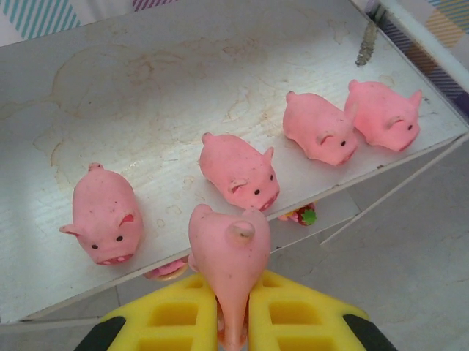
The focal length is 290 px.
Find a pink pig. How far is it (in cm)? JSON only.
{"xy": [315, 123], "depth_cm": 15.7}
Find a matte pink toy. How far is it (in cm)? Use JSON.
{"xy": [106, 227], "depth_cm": 13.2}
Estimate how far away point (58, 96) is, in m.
0.195
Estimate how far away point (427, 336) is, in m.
0.429
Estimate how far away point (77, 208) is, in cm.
13.5
